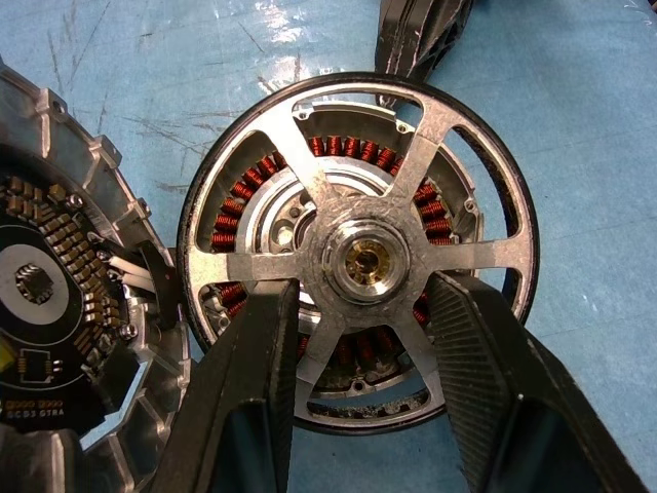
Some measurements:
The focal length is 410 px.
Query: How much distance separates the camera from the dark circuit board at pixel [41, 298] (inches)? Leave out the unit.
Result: 3.1
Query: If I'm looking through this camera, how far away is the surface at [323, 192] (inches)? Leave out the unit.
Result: 3.9
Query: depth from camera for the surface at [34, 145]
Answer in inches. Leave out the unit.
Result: 3.3
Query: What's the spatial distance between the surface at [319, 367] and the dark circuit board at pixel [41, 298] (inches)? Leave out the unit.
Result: 2.5
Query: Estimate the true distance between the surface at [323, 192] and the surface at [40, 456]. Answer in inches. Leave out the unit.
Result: 2.9
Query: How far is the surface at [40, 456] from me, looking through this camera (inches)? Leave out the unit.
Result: 2.5
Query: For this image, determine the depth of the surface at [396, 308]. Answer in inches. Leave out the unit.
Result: 3.8
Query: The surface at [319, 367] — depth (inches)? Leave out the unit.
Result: 4.0
